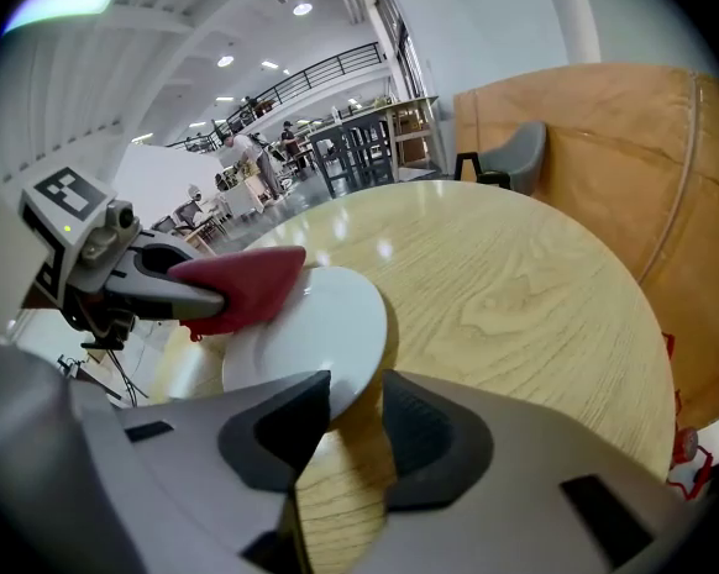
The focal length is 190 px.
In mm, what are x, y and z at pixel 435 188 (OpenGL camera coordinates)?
(136, 173, -289)

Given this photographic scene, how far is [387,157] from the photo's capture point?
1.793 meters

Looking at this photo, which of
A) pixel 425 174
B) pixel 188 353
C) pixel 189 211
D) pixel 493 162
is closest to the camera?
pixel 188 353

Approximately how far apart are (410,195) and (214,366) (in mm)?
375

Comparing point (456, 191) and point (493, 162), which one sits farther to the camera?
point (493, 162)

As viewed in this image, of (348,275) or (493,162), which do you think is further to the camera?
(493,162)

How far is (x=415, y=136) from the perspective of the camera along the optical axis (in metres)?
1.428

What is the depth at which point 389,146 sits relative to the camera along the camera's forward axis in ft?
5.903

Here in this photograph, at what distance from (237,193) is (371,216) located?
3.816 meters

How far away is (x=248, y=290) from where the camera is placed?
164 mm

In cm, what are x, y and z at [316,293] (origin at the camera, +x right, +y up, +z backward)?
(-4.3, -0.6, -18.3)

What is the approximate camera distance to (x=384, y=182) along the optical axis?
1.968m

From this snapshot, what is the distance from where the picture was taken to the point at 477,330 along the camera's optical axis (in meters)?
0.116

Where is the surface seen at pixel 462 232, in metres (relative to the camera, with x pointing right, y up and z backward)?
(0.117, 0.060, -0.189)

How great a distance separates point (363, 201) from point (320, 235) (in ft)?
0.387

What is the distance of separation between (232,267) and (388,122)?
6.536ft

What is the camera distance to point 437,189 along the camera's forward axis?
0.929ft

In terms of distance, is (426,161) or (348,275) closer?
(348,275)

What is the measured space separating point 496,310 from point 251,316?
219 mm

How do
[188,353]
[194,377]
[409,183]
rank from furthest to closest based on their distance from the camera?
1. [409,183]
2. [188,353]
3. [194,377]

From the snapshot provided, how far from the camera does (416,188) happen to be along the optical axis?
1.024ft

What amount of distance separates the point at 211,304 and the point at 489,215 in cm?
31.9

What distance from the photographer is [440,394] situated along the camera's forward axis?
7.5cm
